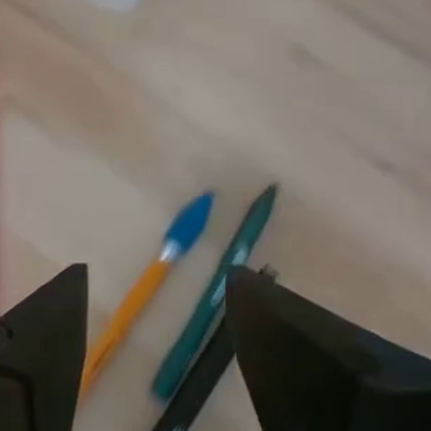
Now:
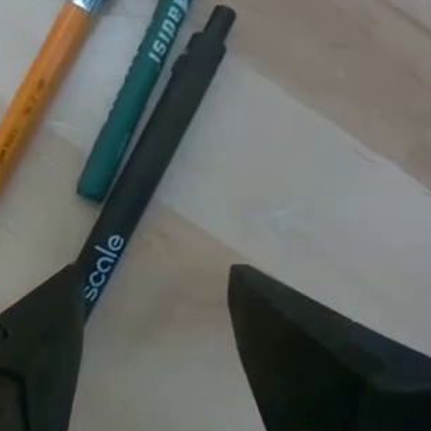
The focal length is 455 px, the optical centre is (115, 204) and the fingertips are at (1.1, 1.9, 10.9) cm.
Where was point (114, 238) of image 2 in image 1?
[176, 429]
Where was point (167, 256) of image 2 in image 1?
out of view
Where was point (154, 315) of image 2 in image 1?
out of view
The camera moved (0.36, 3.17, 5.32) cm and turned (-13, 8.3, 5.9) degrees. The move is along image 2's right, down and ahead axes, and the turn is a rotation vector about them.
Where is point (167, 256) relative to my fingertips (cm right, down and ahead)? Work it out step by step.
In image 1: out of view, so can't triangulate
Depth ≈ 12.2 cm
Right of the camera = (x - centre x) * depth / focal length = (167 - 115) * 12.2 / 455 = 1.4 cm
Down from the camera = (y - centre y) * depth / focal length = (256 - 204) * 12.2 / 455 = 1.4 cm
Offset = (right, down, depth) - fingertips = (1.4, 1.4, 12.2) - (1.1, 1.9, 10.9) = (0.3, -0.5, 1.3) cm
Between the fingers? maybe
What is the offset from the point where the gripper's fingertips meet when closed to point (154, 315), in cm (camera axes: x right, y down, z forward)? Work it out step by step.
In image 1: out of view, so can't triangulate
Depth ≈ 12.3 cm
Right of the camera = (x - centre x) * depth / focal length = (154 - 115) * 12.3 / 455 = 1.1 cm
Down from the camera = (y - centre y) * depth / focal length = (315 - 204) * 12.3 / 455 = 3.0 cm
Offset = (right, down, depth) - fingertips = (1.1, 3.0, 12.3) - (1.1, 1.9, 10.9) = (0.0, 1.1, 1.4) cm
Between the fingers? maybe
